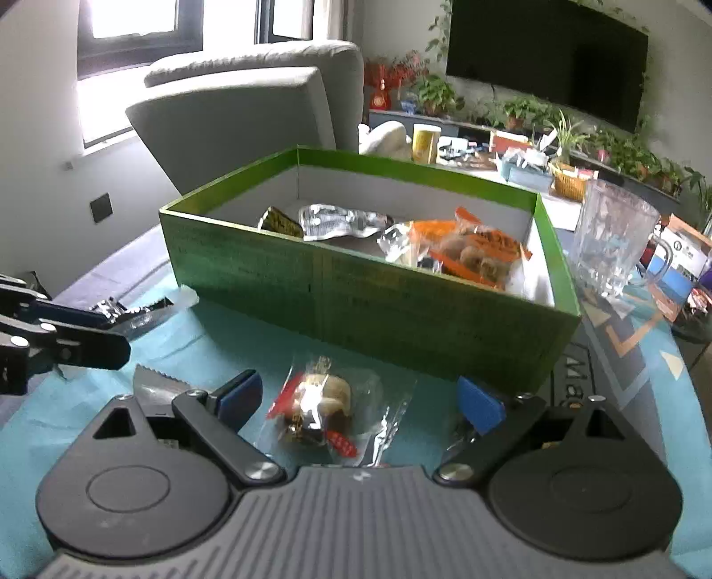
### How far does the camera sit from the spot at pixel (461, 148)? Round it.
roughly 101 centimeters

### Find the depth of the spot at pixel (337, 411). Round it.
roughly 13 centimeters

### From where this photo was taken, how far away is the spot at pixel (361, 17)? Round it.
roughly 187 centimeters

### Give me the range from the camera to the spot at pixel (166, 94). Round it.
roughly 54 centimeters

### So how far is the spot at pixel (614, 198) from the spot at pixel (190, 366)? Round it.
roughly 36 centimeters

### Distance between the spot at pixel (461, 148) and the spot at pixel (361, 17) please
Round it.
roughly 188 centimeters

